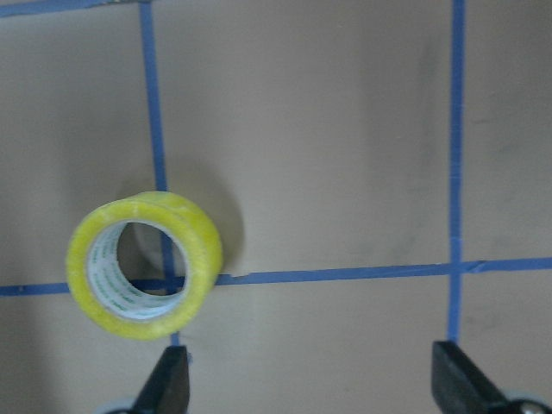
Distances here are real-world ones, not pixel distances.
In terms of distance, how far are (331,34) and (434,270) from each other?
0.689ft

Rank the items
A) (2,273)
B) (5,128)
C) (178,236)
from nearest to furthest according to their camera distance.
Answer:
(178,236) → (5,128) → (2,273)

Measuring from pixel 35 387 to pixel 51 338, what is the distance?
0.055 metres

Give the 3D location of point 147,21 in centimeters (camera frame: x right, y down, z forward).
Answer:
(-10.4, -14.7, 31.7)

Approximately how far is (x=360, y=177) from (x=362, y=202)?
21mm

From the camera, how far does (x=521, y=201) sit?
0.325 metres

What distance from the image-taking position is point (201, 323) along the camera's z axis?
359 millimetres

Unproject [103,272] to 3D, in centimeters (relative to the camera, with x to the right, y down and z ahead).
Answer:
(-14.3, 5.3, 32.9)

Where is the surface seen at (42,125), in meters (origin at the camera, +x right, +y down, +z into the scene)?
(-0.198, -0.069, 0.337)

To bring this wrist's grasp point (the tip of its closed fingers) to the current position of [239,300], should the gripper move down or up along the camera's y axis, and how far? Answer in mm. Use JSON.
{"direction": "down", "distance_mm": 25}

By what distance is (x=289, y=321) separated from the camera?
35.3 centimetres

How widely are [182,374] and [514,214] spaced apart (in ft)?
0.983

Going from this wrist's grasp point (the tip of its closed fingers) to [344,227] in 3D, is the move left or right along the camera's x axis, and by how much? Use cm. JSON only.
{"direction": "right", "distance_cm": 4.4}

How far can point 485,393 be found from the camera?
0.362 ft

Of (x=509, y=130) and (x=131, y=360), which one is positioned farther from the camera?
(x=131, y=360)

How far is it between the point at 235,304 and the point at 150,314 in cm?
7.3

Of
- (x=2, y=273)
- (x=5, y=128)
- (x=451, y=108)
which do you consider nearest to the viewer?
(x=451, y=108)

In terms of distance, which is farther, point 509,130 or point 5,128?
point 5,128

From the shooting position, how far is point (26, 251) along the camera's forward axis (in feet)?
1.172

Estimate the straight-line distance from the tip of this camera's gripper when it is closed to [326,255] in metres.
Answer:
0.184

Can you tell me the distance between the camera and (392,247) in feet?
1.106

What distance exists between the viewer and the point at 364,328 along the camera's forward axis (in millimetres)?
350

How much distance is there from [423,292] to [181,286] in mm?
210

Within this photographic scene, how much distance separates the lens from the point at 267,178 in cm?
33.3

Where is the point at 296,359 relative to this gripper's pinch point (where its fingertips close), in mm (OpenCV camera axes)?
(5, 78, 199)

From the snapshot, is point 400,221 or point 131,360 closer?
point 400,221

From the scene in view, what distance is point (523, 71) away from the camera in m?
0.308
